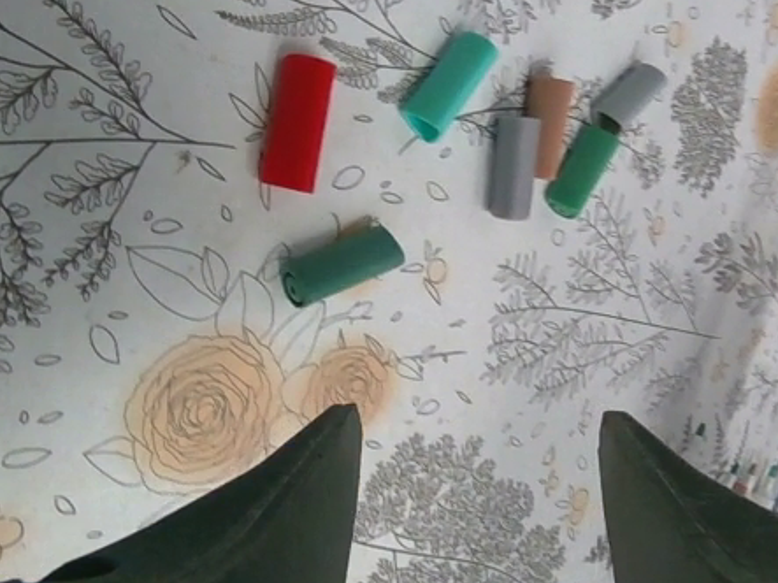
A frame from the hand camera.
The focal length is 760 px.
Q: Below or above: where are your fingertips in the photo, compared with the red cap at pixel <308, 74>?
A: Below
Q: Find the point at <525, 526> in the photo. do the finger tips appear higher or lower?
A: Higher
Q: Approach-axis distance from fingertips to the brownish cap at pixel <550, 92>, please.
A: 11.9cm
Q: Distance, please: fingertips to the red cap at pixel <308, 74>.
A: 8.9cm
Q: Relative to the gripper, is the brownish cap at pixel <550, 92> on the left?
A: No
